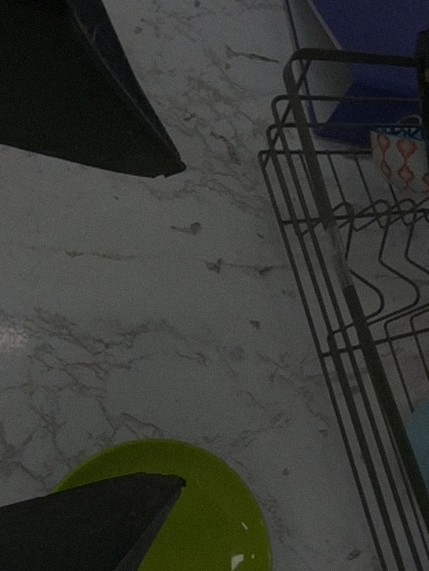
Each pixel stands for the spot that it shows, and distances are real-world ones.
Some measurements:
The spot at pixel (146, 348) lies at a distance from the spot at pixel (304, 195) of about 223 millimeters.
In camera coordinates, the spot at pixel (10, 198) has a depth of 407 millimeters.
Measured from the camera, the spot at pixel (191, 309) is 420 millimeters away.
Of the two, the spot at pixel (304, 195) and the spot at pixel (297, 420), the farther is the spot at pixel (304, 195).
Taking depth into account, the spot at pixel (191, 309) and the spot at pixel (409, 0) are 525 millimeters apart.
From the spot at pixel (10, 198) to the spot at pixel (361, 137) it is 347 millimeters.
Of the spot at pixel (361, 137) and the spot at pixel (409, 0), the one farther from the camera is the spot at pixel (409, 0).
